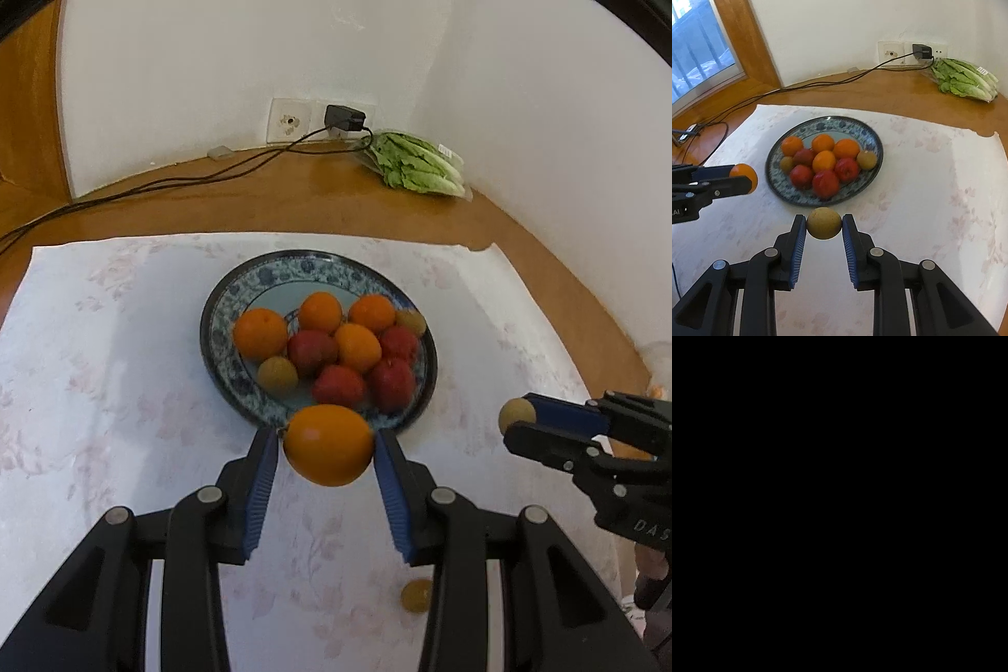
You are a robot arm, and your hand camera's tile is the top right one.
The plate at x=874, y=138 lies at roughly twenty-five centimetres from the camera.
Of the pair the point at x=870, y=50 and the point at x=933, y=141, the one farther out is the point at x=870, y=50.
The camera's distance to the small brown fruit at x=824, y=223 comes out to eleven centimetres.
Comparing how far the point at x=893, y=60 and the point at x=836, y=149 are from the camera, the nearer is the point at x=836, y=149.
